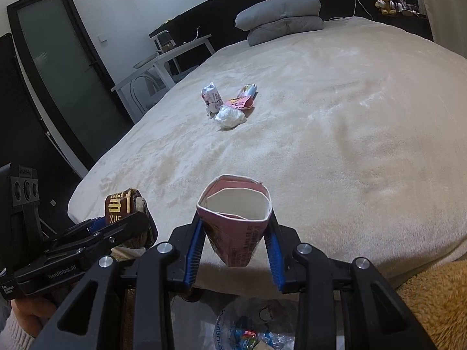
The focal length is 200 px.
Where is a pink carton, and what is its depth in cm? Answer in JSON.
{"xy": [234, 206], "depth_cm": 9.6}
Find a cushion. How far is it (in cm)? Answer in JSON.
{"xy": [279, 28], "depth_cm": 120.5}
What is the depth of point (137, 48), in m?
1.724
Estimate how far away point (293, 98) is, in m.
0.376
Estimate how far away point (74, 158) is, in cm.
111.7
